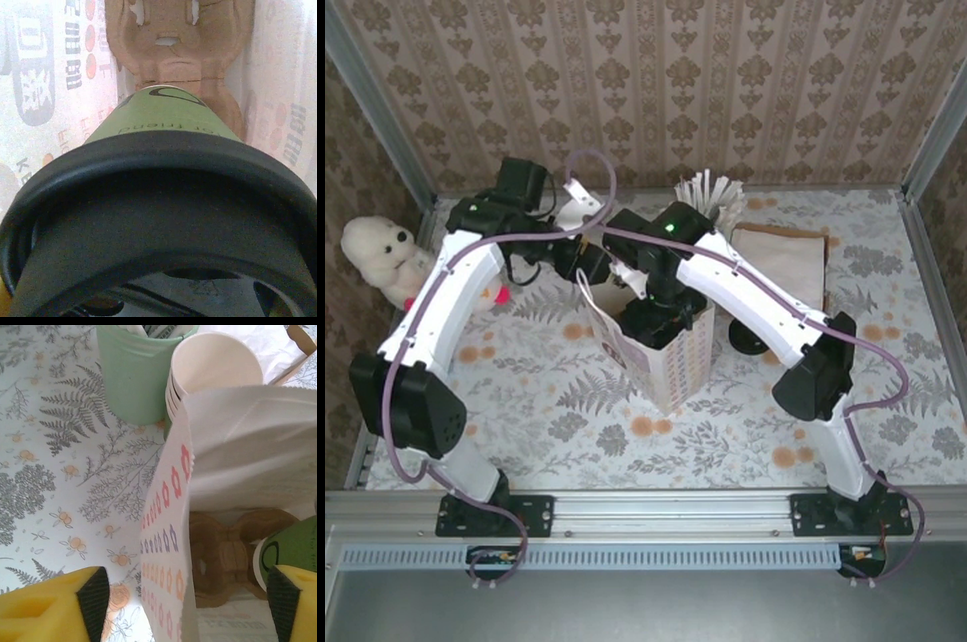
Compute the distance from the fingertips to the mint-green holder located at (135, 377). Report lengths in centimeters. Roughly is fine.
=> Approximately 24 cm.
The carrier located at (227, 550) on the left side of the tool? True or false?
=> False.
How much reach is still needed along the approach axis to get level with the carrier located at (227, 550) (centimeters)? Roughly is fine.
=> Approximately 16 cm.
What's the distance between the gripper's fingertips and the green cup located at (294, 550) (centimeters)? Roughly is fine.
=> Approximately 12 cm.
